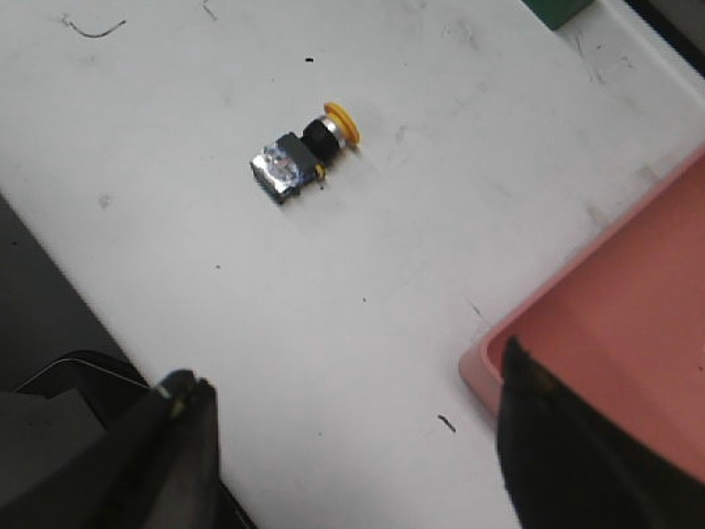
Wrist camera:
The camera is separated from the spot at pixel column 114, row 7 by 48.9 cm.
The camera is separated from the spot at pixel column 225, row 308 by 45.1 cm.
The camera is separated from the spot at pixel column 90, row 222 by 45.5 cm.
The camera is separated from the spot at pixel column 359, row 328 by 45.6 cm.
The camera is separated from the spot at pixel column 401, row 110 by 49.3 cm.
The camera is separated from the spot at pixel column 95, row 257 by 45.0 cm.
